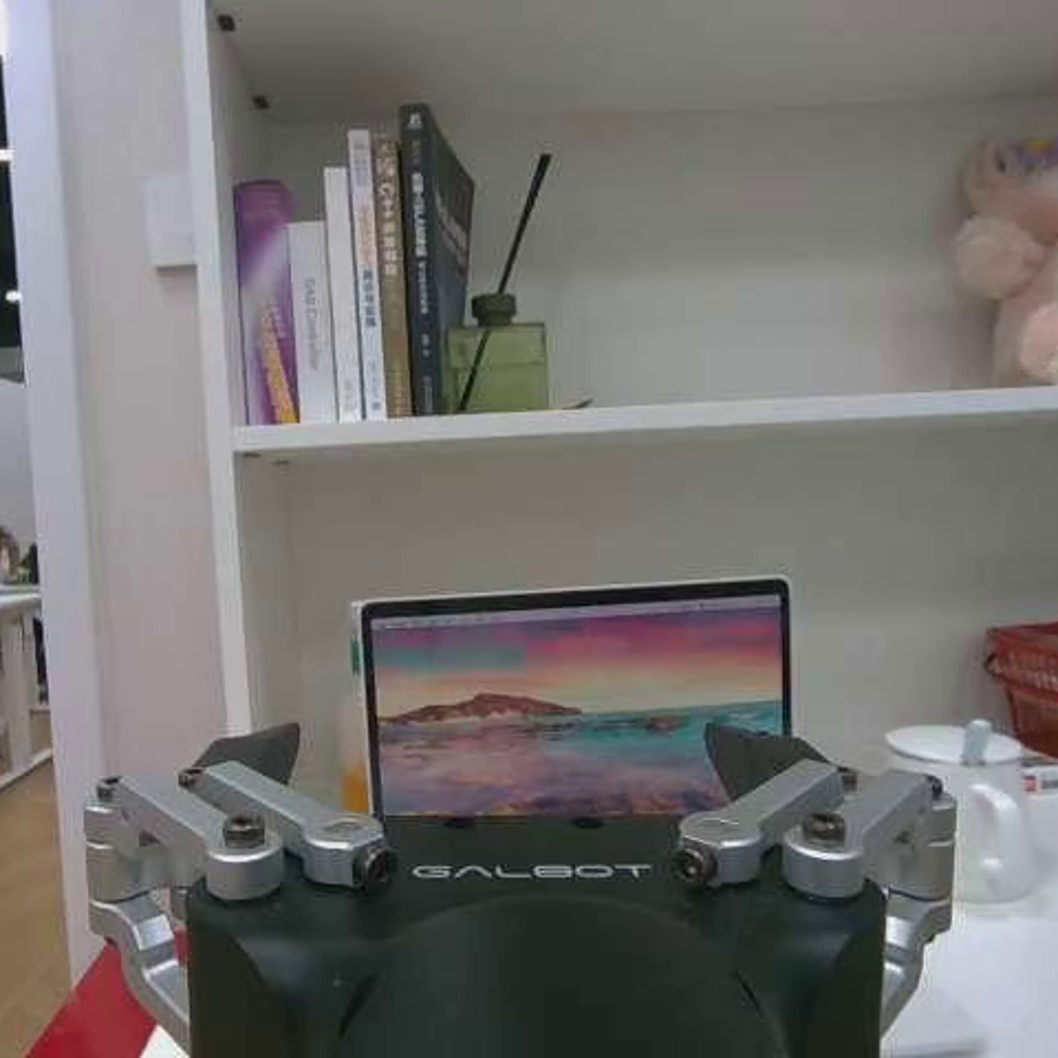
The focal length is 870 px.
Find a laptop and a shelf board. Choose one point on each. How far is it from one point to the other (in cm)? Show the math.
Laptop: at (571, 699), depth ≈ 60.6 cm
Shelf board: at (1041, 402), depth ≈ 67.3 cm
Gap in the image plane ≈ 43.6 cm
Depth gap = 67.3 - 60.6 = 6.7 cm
Distance = √(gap in the image plane² + depth gap²) = √(43.6² + 6.7²) = 44.1 cm
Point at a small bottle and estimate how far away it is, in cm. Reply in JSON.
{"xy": [512, 380], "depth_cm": 77.5}
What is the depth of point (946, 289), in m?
0.913
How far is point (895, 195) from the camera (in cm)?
90.5
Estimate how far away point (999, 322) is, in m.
0.847
